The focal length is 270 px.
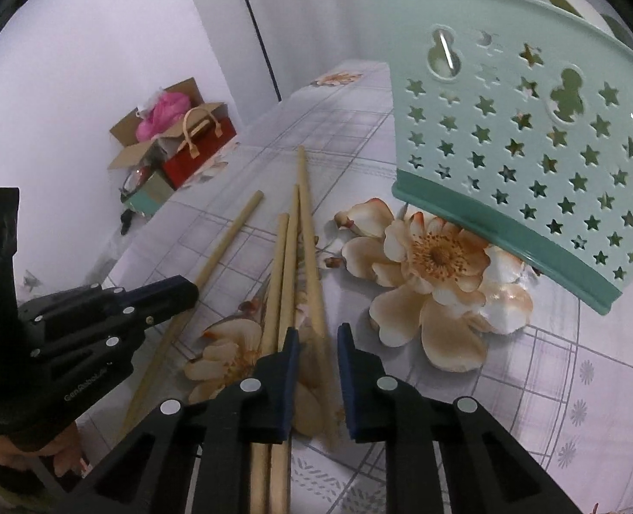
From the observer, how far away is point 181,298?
14.5cm

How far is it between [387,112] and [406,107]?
168 mm

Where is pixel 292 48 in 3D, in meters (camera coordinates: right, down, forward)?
(-0.108, -0.954, 0.925)

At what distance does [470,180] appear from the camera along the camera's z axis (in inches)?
5.11

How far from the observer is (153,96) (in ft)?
2.881

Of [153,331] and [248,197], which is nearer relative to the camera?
[153,331]

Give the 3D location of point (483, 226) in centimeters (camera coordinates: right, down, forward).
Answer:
(10.6, -2.0, 14.3)

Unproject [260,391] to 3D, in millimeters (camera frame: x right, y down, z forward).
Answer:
(-17, 41, 72)

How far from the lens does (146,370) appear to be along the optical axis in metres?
0.139

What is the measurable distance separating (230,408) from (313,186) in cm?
17.6

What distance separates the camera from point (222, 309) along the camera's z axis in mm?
157

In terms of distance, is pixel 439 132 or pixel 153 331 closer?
pixel 439 132

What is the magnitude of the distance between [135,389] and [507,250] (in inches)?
10.35

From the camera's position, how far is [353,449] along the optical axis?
3.82 inches

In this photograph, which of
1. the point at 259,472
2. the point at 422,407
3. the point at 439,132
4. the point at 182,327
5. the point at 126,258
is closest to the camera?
the point at 422,407

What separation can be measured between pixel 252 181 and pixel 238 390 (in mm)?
197

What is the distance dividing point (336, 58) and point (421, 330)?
118.9cm

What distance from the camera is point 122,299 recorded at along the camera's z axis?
123 millimetres

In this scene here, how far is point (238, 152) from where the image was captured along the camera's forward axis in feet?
0.902

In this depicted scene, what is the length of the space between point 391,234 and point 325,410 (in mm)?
111

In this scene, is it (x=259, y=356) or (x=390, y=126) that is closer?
(x=259, y=356)

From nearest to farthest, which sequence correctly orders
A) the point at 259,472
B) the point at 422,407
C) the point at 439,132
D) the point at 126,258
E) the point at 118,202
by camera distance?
the point at 422,407 < the point at 259,472 < the point at 439,132 < the point at 126,258 < the point at 118,202

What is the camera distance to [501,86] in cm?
7.7
